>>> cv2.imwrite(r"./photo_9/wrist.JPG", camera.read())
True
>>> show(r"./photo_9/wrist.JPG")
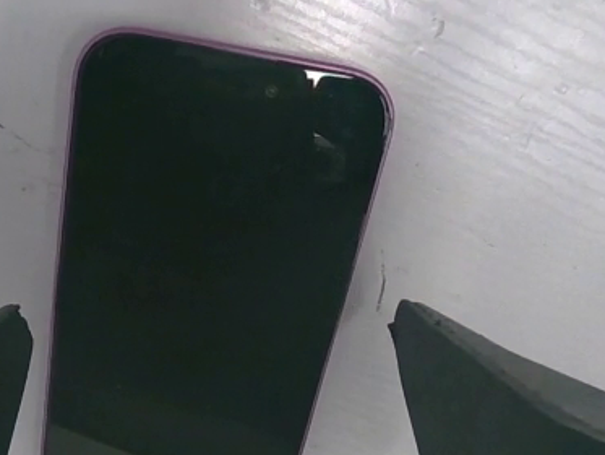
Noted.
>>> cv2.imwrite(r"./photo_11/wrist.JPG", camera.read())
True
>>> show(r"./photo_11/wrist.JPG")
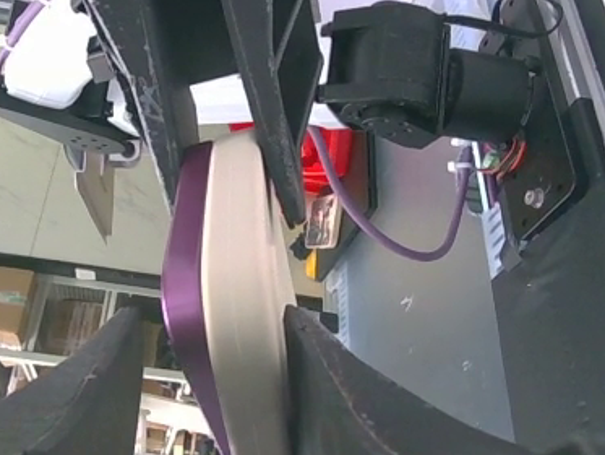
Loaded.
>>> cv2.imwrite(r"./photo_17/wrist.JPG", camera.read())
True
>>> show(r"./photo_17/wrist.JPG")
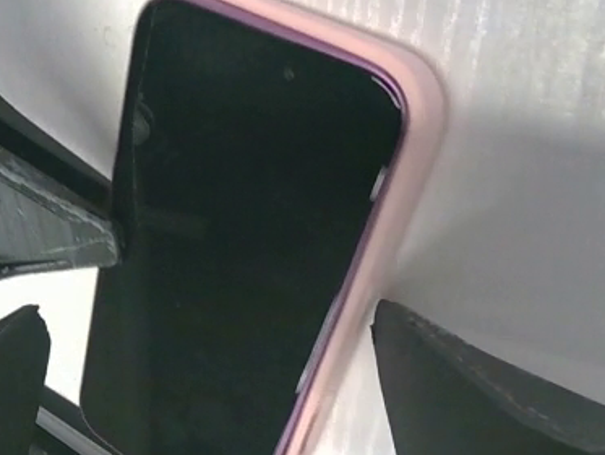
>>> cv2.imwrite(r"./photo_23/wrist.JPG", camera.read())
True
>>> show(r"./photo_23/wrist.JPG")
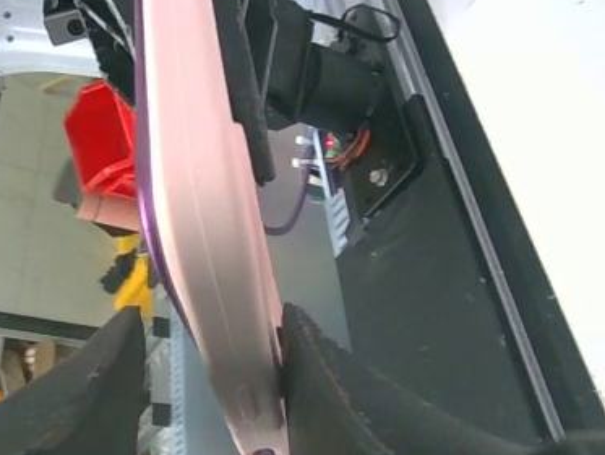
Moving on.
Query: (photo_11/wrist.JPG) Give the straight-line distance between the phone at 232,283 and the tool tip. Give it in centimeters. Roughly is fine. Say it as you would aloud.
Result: three centimetres
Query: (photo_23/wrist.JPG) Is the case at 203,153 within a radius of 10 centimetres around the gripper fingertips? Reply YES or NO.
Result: YES
